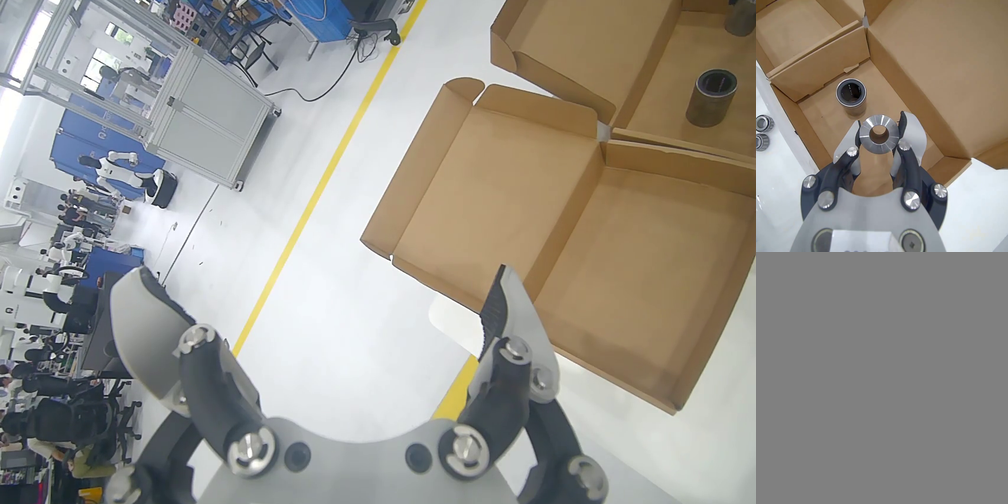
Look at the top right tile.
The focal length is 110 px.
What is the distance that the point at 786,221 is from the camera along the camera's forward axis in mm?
209

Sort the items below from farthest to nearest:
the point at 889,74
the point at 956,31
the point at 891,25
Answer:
1. the point at 889,74
2. the point at 891,25
3. the point at 956,31

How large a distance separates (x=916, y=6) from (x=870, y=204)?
0.264 meters

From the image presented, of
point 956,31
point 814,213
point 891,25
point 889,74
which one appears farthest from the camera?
point 889,74

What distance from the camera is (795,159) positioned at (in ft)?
0.745

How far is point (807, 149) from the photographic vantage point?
0.542 feet

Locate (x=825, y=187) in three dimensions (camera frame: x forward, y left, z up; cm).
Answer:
(6.3, 3.2, -3.5)

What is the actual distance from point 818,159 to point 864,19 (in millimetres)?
275

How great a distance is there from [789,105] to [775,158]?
12.3 centimetres

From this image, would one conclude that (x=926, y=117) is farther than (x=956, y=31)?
Yes

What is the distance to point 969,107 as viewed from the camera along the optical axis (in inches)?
6.96

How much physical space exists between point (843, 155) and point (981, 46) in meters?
0.227

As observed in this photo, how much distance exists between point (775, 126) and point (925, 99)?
12.48 inches

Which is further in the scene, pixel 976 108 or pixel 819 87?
pixel 819 87

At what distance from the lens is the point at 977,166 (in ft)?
0.884

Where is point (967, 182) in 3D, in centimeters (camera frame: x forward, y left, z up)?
(26.1, -19.3, -12.9)

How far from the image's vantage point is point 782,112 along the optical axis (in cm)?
16.2

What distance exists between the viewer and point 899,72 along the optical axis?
21.0cm

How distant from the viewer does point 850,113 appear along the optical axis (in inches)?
9.14

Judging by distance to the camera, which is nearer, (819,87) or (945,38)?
(945,38)

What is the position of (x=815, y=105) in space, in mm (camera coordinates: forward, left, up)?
(241, 149, 46)

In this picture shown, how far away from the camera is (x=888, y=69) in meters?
0.230

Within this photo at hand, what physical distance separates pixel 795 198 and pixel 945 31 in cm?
40.5
